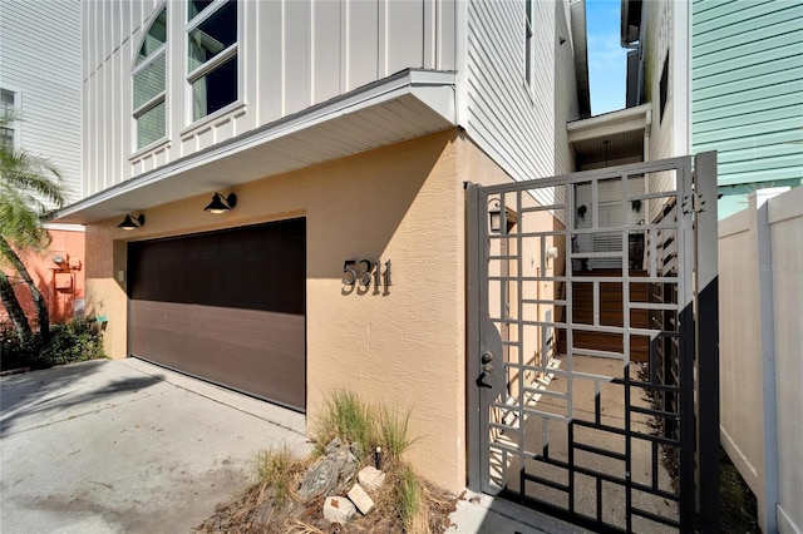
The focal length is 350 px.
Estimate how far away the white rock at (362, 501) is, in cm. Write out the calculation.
Edges: (351, 487), (370, 512)
True size ≈ 22.5 cm
Size in pixels = √((370 - 351)² + (512 - 487)²) = 31 px
Distance from the camera = focal length × true size / size in pixels = 350 × 22.5 / 31 = 254.0 cm
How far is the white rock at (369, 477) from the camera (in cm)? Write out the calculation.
Edges: (357, 478), (385, 478)
True size ≈ 21.9 cm
Size in pixels = 385 - 357 = 28 px
Distance from the camera = focal length × true size / size in pixels = 350 × 21.9 / 28 = 273.7 cm
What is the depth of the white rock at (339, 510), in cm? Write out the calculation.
Edges: (322, 511), (356, 511)
True size ≈ 23.9 cm
Size in pixels = 356 - 322 = 34 px
Distance from the camera = focal length × true size / size in pixels = 350 × 23.9 / 34 = 246.0 cm
